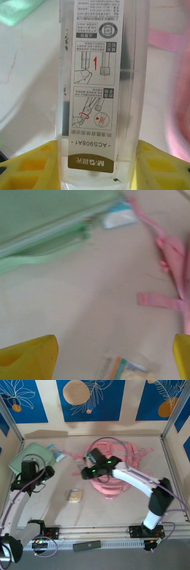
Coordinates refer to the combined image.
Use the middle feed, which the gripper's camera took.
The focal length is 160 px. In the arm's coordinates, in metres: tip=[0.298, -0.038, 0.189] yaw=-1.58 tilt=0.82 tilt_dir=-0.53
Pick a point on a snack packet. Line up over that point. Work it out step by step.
Snack packet: at (124, 369)
Going straight down, the gripper lands at: (63, 331)
Gap right in the picture ≈ 0.108 m
Gap up in the picture ≈ -0.071 m
Picture right, in the arm's axes = (cos(yaw), sin(yaw)) = (cos(-1.58), sin(-1.58)) = (-0.009, -1.000)
Picture up, in the arm's axes = (-sin(yaw), cos(yaw)) = (1.000, -0.009)
Move = gap right × picture right + gap up × picture up = 0.108 × (-0.009, -1.000) + (-0.071) × (1.000, -0.009) = (-0.072, -0.107) m
New position = tip + move = (0.298, -0.038) + (-0.072, -0.107) = (0.226, -0.145) m
Length of the move = √((-0.072)² + (-0.107)²) = 0.129 m
Lined up before the move (within 0.02 m)? 0.129 ≥ 0.02, so no
